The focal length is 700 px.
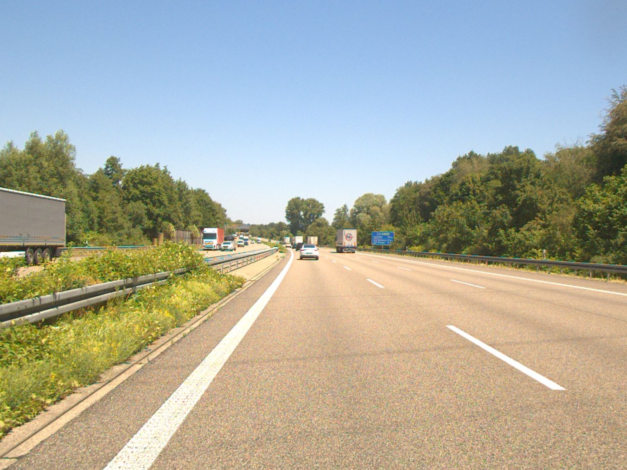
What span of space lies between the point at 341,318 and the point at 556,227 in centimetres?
4203

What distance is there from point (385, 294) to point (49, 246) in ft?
93.3

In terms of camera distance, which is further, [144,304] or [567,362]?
[144,304]

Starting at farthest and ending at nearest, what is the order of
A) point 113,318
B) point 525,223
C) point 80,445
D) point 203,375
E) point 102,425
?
point 525,223, point 113,318, point 203,375, point 102,425, point 80,445

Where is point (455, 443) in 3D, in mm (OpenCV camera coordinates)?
(1093, 1539, 5386)

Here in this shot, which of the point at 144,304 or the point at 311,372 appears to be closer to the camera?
the point at 311,372

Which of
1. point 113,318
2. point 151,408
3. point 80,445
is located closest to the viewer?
point 80,445

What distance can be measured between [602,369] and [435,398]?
287 cm

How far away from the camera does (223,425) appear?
595cm

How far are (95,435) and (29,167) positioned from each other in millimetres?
61165

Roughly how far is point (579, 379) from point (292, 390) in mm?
3284

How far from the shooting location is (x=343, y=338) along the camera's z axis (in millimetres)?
11353

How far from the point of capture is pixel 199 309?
50.2ft

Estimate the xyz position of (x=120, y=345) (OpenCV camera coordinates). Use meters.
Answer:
(-2.42, 1.33, 8.87)

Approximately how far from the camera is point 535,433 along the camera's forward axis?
5.74 meters

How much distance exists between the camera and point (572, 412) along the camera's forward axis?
6.40 metres

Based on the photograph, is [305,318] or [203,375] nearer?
[203,375]

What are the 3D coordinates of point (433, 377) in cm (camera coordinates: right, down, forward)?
(139, 157, 808)

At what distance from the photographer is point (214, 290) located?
18547 mm

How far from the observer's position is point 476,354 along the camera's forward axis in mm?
9776

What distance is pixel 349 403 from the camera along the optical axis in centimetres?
677

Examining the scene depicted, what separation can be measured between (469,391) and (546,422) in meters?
1.37

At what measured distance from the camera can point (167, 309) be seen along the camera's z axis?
42.5 ft
